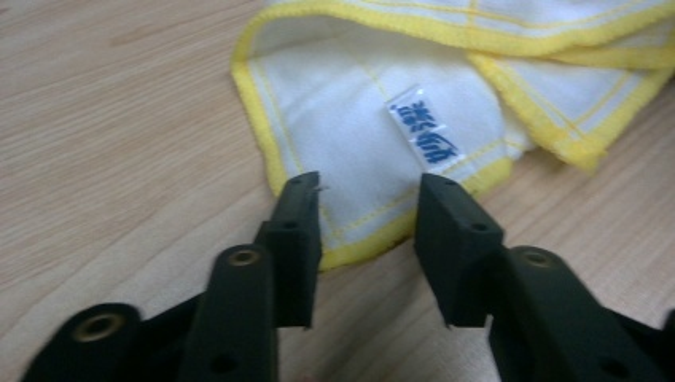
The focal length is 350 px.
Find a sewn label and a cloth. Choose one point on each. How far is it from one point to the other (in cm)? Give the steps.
Sewn label: at (427, 134), depth ≈ 10.6 cm
Cloth: at (387, 83), depth ≈ 12.0 cm
Offset across the image ≈ 2.2 cm
Depth offset = 12.0 − 10.6 = 1.4 cm
Distance = √(offset across the image² + depth offset²) = √(2.2² + 1.4²) = 2.6 cm
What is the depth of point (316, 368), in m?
0.094
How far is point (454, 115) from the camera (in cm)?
10.9
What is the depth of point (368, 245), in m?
0.102
